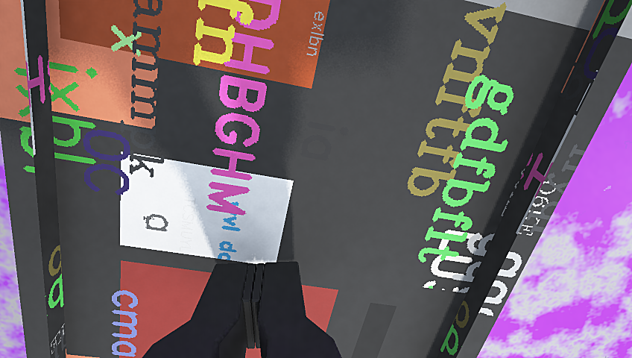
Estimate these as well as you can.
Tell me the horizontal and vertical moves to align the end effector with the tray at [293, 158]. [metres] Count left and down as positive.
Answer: (-0.011, -0.038)
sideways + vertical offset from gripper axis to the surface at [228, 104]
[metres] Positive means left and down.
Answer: (0.005, -0.054)
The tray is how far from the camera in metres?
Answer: 0.115
